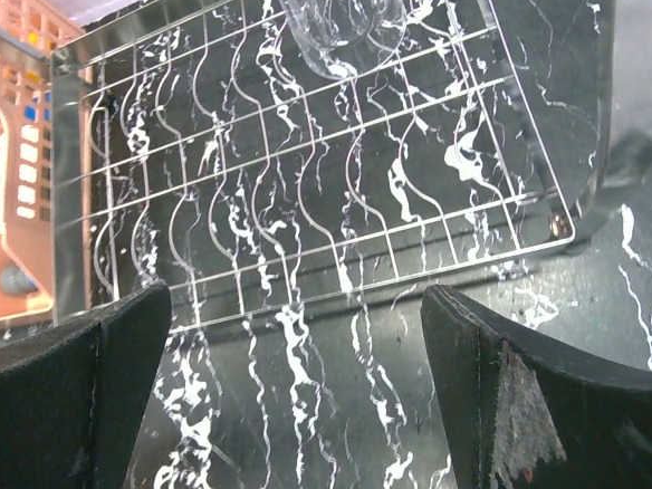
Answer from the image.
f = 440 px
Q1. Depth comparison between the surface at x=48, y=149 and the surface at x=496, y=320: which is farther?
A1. The surface at x=48, y=149

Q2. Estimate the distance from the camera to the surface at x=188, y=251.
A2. 399 mm

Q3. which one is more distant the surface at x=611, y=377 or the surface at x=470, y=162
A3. The surface at x=470, y=162

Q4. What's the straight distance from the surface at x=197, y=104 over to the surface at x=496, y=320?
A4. 396 mm

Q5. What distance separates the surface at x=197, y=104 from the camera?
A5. 430 mm

